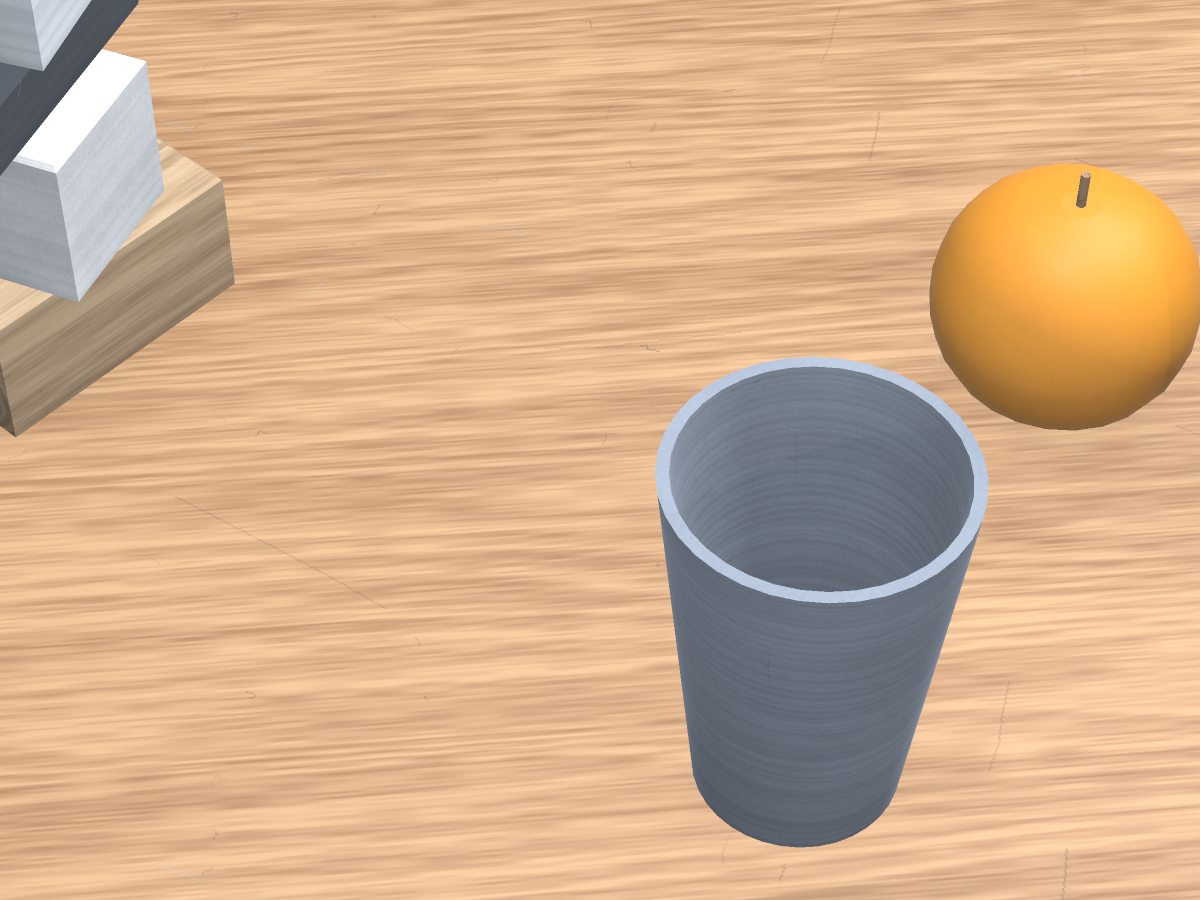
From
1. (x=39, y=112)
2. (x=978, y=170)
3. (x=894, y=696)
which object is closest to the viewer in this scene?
(x=894, y=696)

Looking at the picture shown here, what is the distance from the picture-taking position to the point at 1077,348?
72.3cm

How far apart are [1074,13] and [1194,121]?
0.191 feet

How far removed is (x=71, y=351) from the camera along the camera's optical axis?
2.495ft

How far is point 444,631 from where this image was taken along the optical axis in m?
0.719

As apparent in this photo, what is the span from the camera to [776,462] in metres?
0.657

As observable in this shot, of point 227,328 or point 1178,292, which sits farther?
point 227,328

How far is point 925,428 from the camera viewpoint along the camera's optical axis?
2.091ft

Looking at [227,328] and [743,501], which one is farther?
[227,328]

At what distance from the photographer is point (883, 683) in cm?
62.5

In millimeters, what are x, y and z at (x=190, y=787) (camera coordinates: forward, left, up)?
(686, 97, -80)

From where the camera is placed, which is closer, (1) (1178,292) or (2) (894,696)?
(2) (894,696)

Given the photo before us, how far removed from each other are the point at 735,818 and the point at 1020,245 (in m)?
0.164

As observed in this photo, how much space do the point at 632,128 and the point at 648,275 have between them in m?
0.062

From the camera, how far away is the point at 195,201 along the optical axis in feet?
2.522

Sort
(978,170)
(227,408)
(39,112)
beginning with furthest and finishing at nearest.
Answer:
1. (978,170)
2. (227,408)
3. (39,112)

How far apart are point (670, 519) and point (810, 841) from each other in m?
0.105

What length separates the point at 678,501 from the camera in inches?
24.97

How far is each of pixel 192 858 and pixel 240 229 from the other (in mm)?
214

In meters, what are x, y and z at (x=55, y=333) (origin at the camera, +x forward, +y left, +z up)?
(0.752, 0.141, 0.030)

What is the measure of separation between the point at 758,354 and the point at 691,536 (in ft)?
0.609

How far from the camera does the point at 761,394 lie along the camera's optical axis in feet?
2.109

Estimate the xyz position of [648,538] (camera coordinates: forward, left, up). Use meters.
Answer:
(0.740, -0.012, -0.023)
